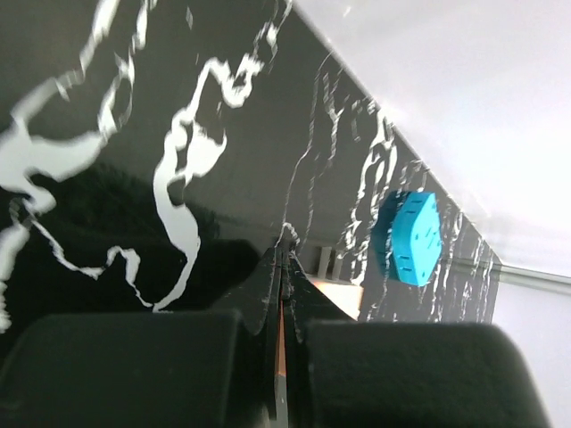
Input: Give me the direct distance from the spot at 45,102 to the spot at 492,283. Use inches. Return JSON.
Output: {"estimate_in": 27}
Input: Depth of the spot at 468,50 from the viewer, in inches? Return JSON.
Output: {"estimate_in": 6}
Input: In this photo, does the spot at 492,283 lie less than 20 in from the point the shot was taken from? Return JSON.
Output: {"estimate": false}
Input: Tell me the distance between the spot at 235,116 and the spot at 475,102. Use inches. Return JSON.
Output: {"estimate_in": 5}
Input: Estimate depth: the spot at 475,102. Use inches. Return JSON.
Output: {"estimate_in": 7}
Input: Looking at this photo, what's the depth of the spot at 78,106, in inches? Return JSON.
Output: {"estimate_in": 4}
Input: Seen from the camera, which is farther off, the spot at 45,102 or the spot at 197,384? Return JSON.
Output: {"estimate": "spot at 45,102"}
Input: What's the 3D distance the spot at 78,106 to the spot at 468,50, in inches? Return JSON.
Output: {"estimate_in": 6}
